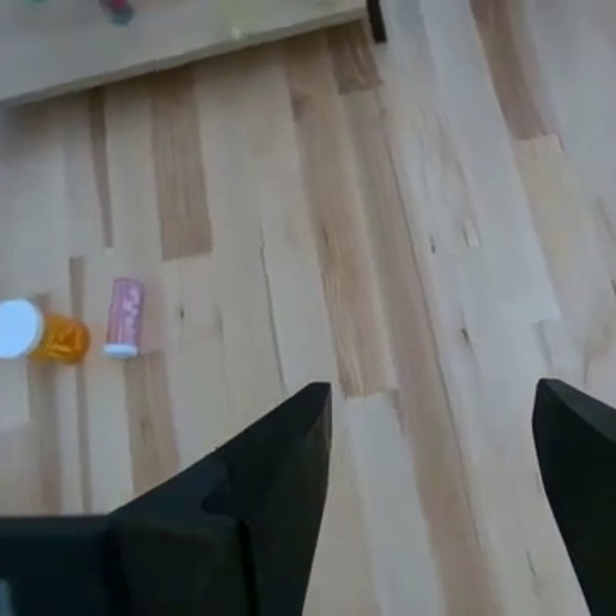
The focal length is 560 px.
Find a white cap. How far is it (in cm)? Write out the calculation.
Location: (16, 319)
Endpoints: (12, 300), (12, 356)
Size in pixels = 356 − 300 = 56 px
Real size ≈ 4.2 cm
Depth = focal length × real size / size in pixels = 560 × 4.2 / 56 = 42.0 cm
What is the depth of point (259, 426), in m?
0.084
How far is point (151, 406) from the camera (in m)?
0.446
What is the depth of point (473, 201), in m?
0.449
